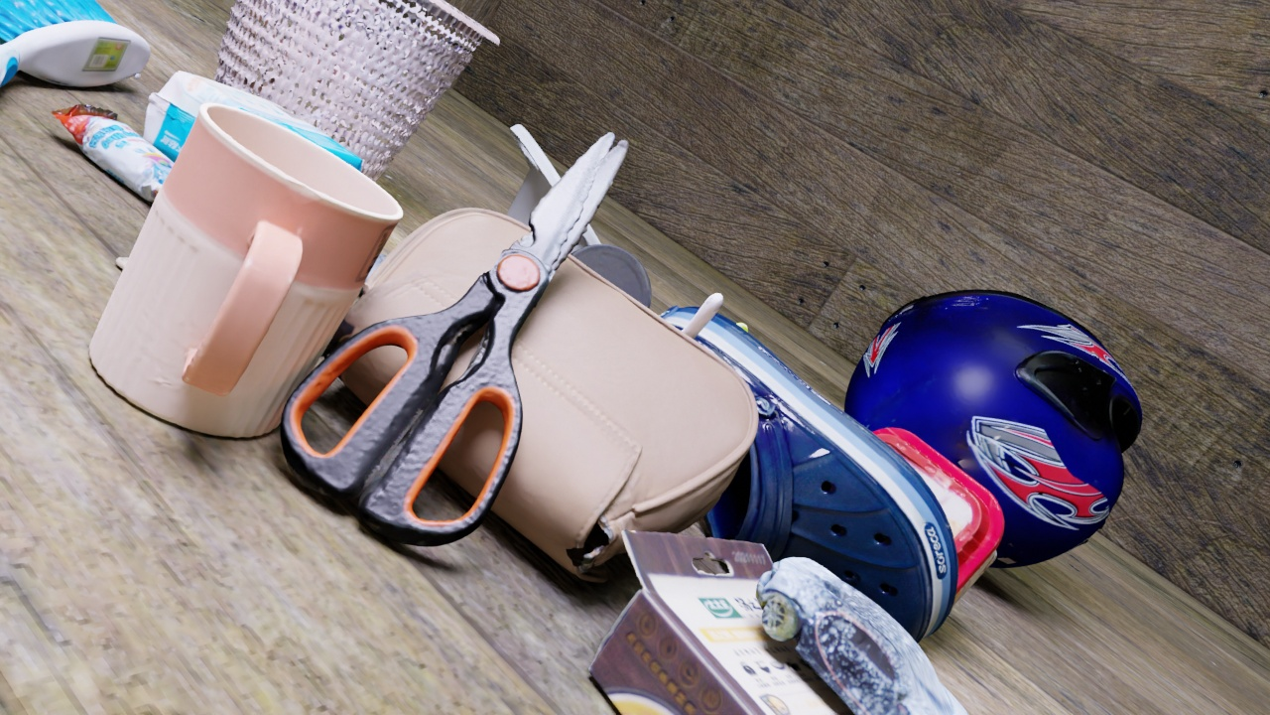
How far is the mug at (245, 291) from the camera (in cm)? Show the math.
Opposite edges: (310, 143), (169, 423)
True span ≈ 12.0 cm
Apparent span = √((310 − 169)² + (423 − 143)²) = 313 px
Focal length ≈ 910 px
Depth = focal length × true span / apparent span = 910 × 12.0 / 313 = 34.9 cm
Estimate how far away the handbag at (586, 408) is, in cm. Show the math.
Opposite edges: (385, 256), (710, 510)
True span ≈ 20.8 cm
Apparent span = √((710 − 385)² + (510 − 256)²) = 412 px
Depth = focal length × true span / apparent span = 910 × 20.8 / 412 = 45.9 cm
